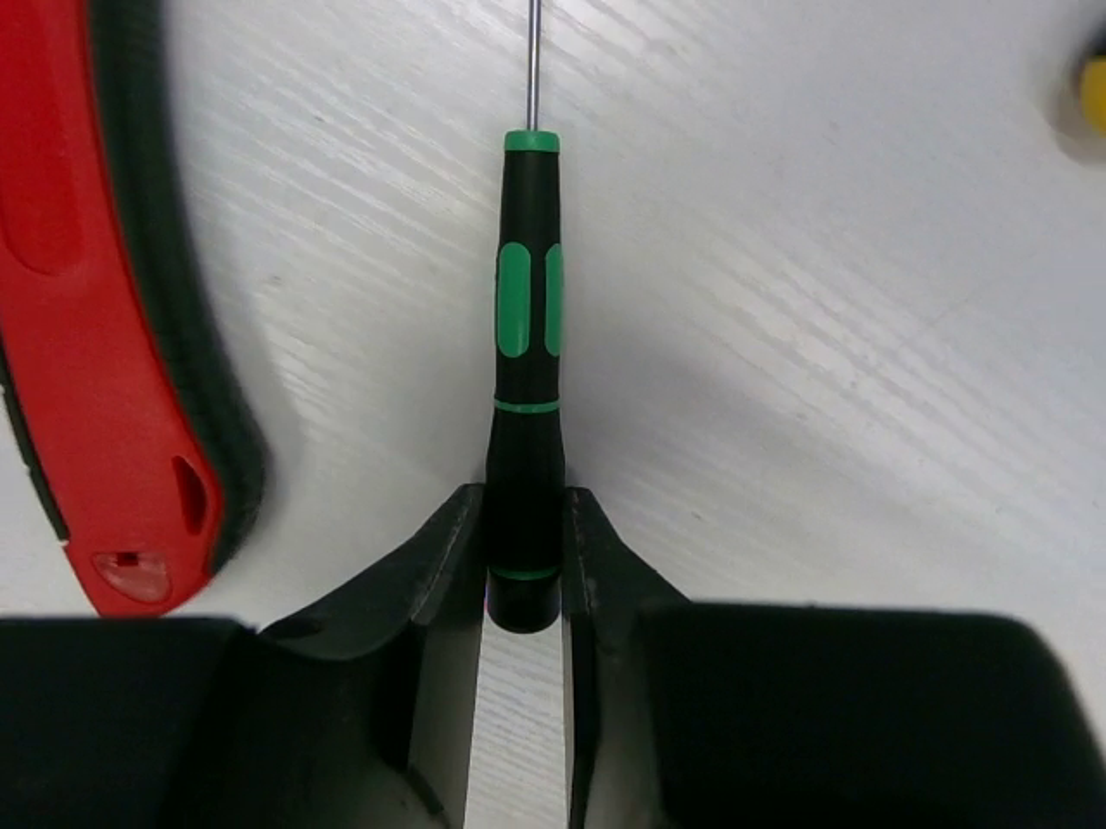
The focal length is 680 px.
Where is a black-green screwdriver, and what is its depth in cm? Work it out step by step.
Location: (527, 330)
Endpoints: (494, 314), (560, 317)
Span in the image = √((560 − 494)² + (317 − 314)²) = 66 px
Physical span ≈ 1.2 cm
Distance from the camera = focal length × physical span / span in the image = 680 × 1.2 / 66 = 12.4 cm
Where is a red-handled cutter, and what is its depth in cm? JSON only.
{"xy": [104, 311], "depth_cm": 11.0}
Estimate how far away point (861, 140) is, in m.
0.126
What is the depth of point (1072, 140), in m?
0.128
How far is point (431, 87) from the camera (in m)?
0.120
